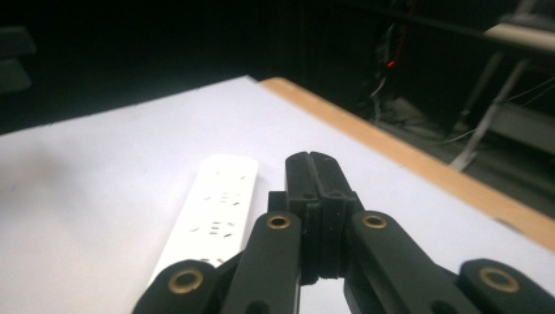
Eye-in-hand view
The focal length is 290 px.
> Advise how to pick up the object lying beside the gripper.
Grip the white power strip across its narrow width, near its middle, and lift it gently in case a cord is attached.
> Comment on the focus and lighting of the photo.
Slightly blurry and hazy, with a dark background.
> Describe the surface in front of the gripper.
It is a flat, white tabletop with a light wood-coloured edge along the right side.
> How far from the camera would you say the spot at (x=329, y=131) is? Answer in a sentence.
From where the picture was taken, the spot at (x=329, y=131) is about 20.3 inches away.
